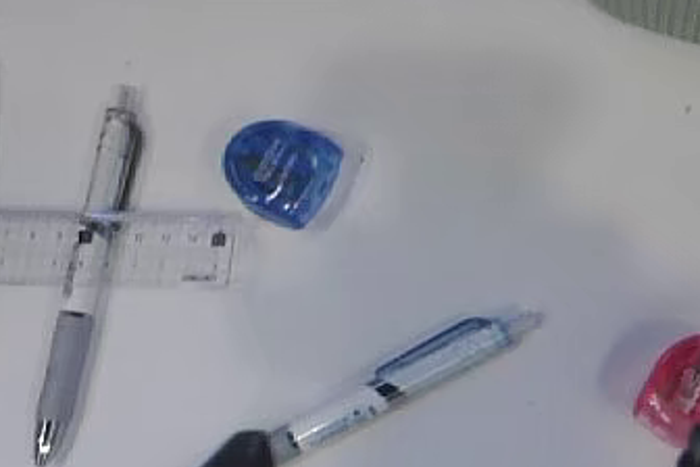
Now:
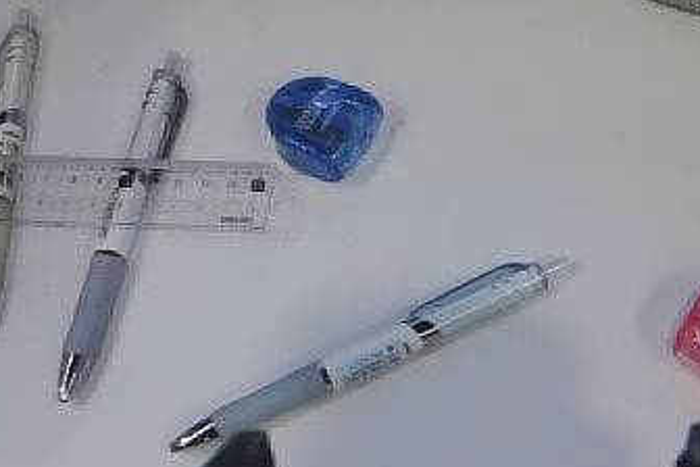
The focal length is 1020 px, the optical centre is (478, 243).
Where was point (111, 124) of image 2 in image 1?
[67, 168]
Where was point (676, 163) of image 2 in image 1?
[639, 206]
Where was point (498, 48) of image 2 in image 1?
[460, 76]
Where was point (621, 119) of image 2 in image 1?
[585, 157]
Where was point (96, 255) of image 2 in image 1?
[62, 316]
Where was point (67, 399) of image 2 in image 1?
[43, 464]
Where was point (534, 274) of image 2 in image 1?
[497, 331]
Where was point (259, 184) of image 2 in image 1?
[219, 238]
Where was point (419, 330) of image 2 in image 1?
[384, 393]
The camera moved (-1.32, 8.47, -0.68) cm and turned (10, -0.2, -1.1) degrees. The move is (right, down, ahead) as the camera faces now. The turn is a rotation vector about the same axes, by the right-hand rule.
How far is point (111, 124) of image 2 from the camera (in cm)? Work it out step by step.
In image 1: (67, 168)
Lens distortion: small
Without the rotation = (67, 168) rotated by (-10, 0.2, 1.1) degrees = (70, 339)
Shift in y = 339 - 124 = 215 px
Pixels from centre = 339 - 243 = 96 px
Depth = (focal length * move down - pixels from centre * move ahead) / shift = (1020 * 8.47 - 96 * (-0.68)) / 215 = (8639.4 - (-65.28)) / 215 = 8704.68 / 215 = 40.5 cm
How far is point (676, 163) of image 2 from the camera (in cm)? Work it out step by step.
In image 1: (639, 206)
Lens distortion: small
Without the rotation = (639, 206) rotated by (-10, 0.2, 1.1) degrees = (643, 388)
Shift in y = 388 - 163 = 225 px
Pixels from centre = 388 - 243 = 145 px
Depth = (focal length * move down - pixels from centre * move ahead) / shift = (1020 * 8.47 - 145 * (-0.68)) / 225 = (8639.4 - (-98.6)) / 225 = 8738 / 225 = 38.8 cm
